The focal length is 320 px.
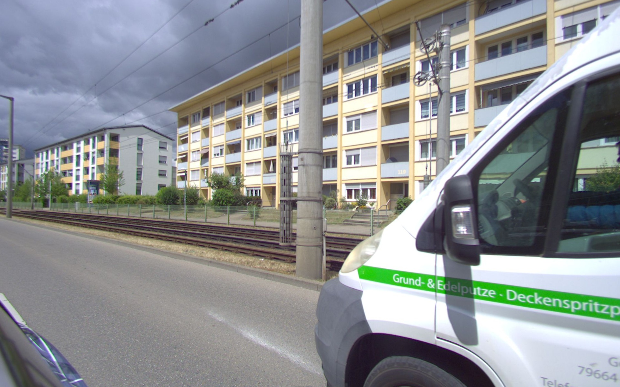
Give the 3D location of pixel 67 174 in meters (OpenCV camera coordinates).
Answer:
(-49.86, -3.67, 67.47)

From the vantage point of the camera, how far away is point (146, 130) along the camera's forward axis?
60.8m

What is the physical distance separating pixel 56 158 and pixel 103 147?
2541cm

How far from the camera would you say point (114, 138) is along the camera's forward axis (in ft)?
194

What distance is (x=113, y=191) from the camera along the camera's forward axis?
50.5 metres

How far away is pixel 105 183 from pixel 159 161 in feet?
47.0

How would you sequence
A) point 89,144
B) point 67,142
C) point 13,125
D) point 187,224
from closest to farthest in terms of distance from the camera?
1. point 187,224
2. point 13,125
3. point 89,144
4. point 67,142

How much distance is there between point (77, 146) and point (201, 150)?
38.2 m

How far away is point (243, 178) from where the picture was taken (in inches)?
1413

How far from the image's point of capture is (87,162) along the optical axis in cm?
6069

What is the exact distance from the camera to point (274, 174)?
31.8 meters

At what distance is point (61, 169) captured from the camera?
230 ft

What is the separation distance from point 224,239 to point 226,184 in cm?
1864

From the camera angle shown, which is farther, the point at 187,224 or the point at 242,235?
the point at 187,224

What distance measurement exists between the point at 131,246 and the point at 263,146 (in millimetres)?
24634

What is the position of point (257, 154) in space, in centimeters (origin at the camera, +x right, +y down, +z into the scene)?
(-511, -387, 3423)

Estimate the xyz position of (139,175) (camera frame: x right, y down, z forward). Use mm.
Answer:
(-30803, -3011, 59972)

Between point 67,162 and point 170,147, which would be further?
point 67,162

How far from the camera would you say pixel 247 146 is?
3597cm

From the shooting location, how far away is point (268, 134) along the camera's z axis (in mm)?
32786

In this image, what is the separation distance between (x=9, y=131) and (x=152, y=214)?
1266 cm

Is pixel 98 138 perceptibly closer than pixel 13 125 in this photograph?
No

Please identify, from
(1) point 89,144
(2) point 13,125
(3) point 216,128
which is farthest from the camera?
(1) point 89,144
